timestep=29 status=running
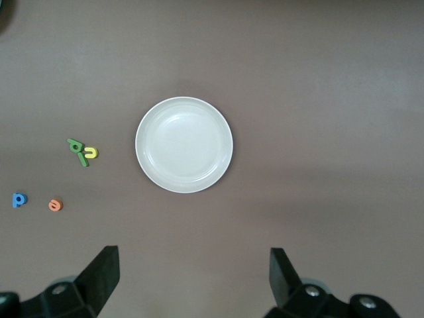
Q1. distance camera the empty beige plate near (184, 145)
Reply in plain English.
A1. 54.3 centimeters from the camera.

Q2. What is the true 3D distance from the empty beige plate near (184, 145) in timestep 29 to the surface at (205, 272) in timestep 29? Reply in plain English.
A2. roughly 30.3 centimeters

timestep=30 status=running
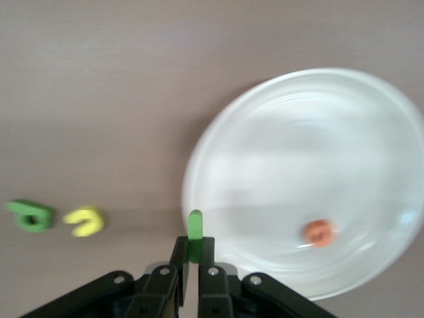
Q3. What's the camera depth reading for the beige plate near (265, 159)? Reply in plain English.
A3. Looks like 21.5 centimeters.

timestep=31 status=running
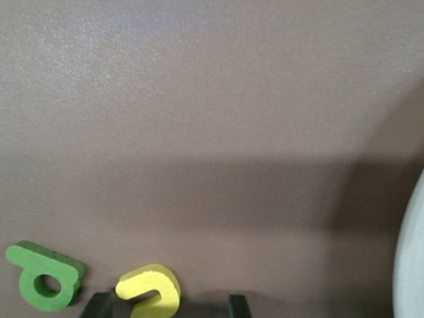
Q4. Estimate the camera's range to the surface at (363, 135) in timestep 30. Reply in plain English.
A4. The depth is 21.0 centimeters.

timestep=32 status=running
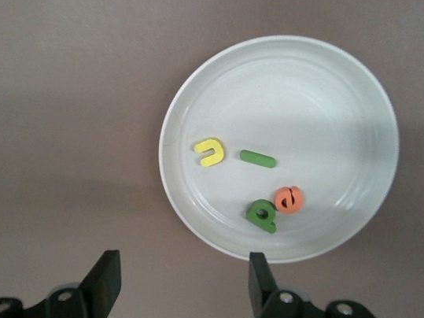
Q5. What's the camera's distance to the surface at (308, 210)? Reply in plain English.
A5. It's 28.8 centimeters away.

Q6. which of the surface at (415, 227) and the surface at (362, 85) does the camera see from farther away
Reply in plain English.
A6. The surface at (415, 227), it's more distant.

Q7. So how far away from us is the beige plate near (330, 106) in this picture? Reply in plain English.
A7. 25.8 centimeters from the camera.

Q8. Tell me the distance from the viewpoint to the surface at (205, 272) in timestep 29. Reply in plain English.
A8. 60.2 centimeters from the camera.

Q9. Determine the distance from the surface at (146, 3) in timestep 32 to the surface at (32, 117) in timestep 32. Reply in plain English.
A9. I'd say 15.2 centimeters.

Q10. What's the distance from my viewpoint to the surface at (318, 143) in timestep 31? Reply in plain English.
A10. Estimated at 15.0 centimeters.

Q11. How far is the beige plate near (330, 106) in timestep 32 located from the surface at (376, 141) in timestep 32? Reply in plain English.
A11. roughly 4.8 centimeters

